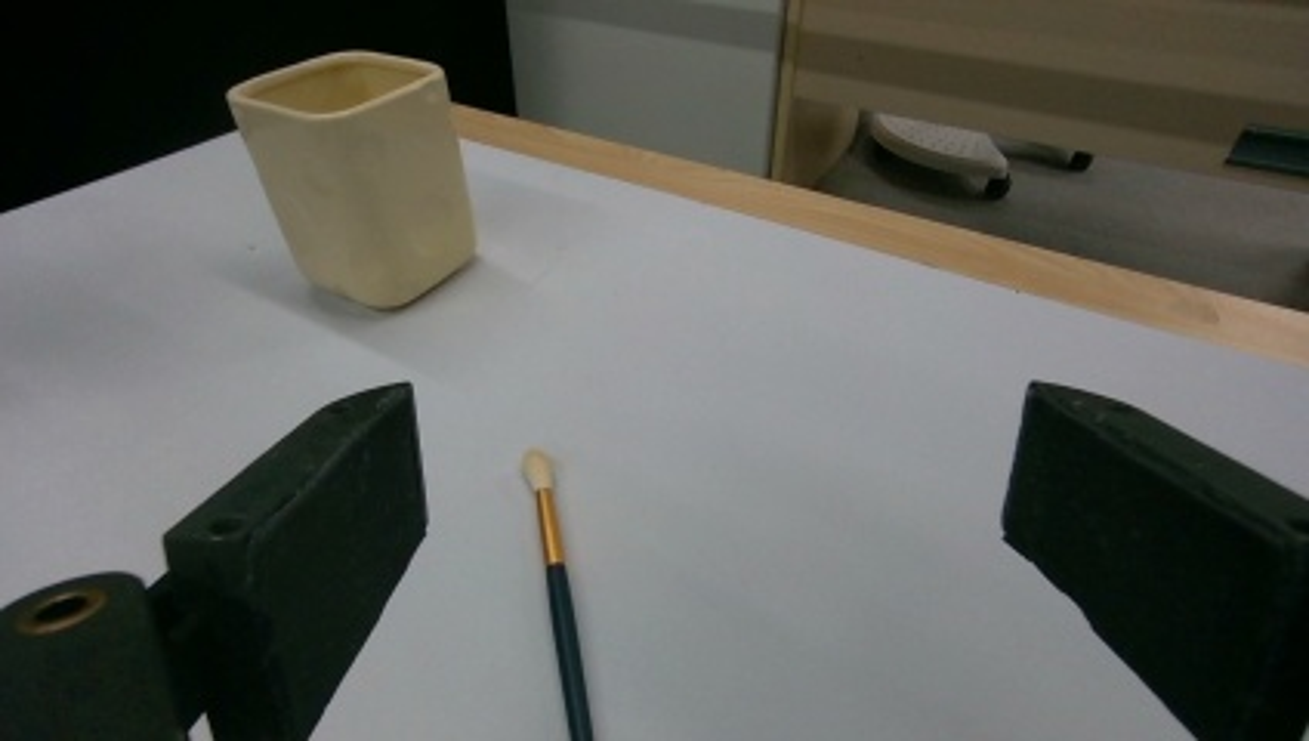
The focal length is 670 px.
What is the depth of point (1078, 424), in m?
0.08
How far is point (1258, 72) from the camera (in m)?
1.00
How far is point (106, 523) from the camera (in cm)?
25.6
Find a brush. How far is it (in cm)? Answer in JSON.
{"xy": [538, 470], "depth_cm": 26.7}
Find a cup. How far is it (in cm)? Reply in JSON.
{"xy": [344, 115], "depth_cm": 28.9}
